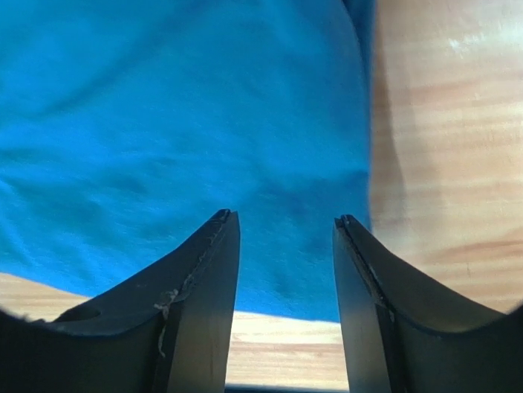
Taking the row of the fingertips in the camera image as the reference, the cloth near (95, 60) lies above it.
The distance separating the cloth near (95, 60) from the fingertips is 9.4 centimeters.
